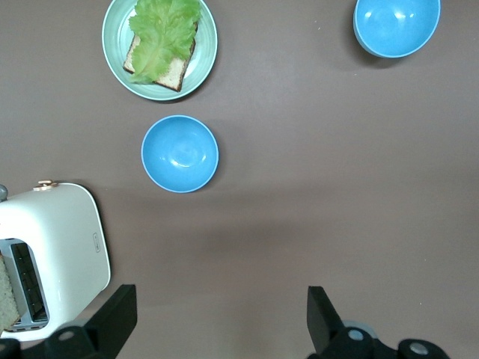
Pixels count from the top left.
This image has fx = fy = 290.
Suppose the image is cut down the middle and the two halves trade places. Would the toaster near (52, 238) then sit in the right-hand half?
Yes

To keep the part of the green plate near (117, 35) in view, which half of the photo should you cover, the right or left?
Right

